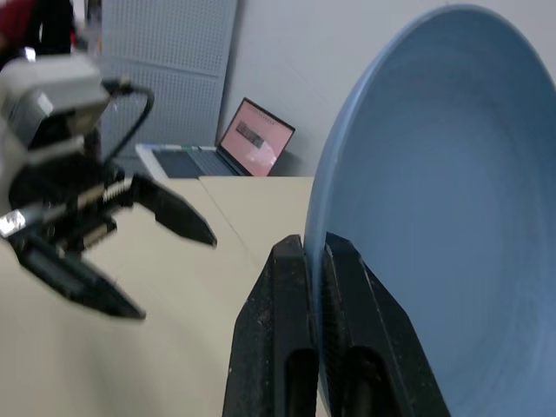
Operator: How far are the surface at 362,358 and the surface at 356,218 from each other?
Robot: 59 millimetres
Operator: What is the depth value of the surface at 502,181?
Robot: 165 millimetres
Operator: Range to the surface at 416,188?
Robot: 135 millimetres
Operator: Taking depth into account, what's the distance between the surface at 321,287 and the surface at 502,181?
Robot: 137 millimetres
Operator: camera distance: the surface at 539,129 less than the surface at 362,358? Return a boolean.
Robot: false
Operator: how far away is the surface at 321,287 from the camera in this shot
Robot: 77 millimetres
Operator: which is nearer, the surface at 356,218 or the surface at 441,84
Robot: the surface at 356,218
